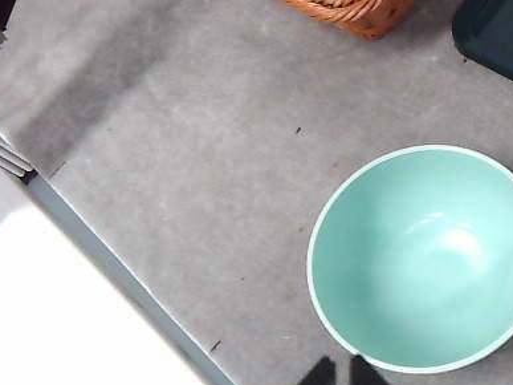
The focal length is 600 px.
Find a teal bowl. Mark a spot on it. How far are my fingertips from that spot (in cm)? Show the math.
Where the fingertips would meet: at (344, 375), depth: about 12.3 cm
Teal bowl: at (426, 256), depth: about 35.3 cm
Forward = object depth - fingertip depth = 35.3 - 12.3 = 23.0 cm
Right of the fingertips: about 5.0 cm
Down from the fingertips: about -1.5 cm
Distance = sqrt(forward^2 + right^2 + down^2) = sqrt(23.0^2 + 5.0^2 + (-1.5)^2) = 23.6 cm
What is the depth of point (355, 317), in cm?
33.2
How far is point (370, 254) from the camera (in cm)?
35.5
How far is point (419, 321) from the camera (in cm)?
33.6
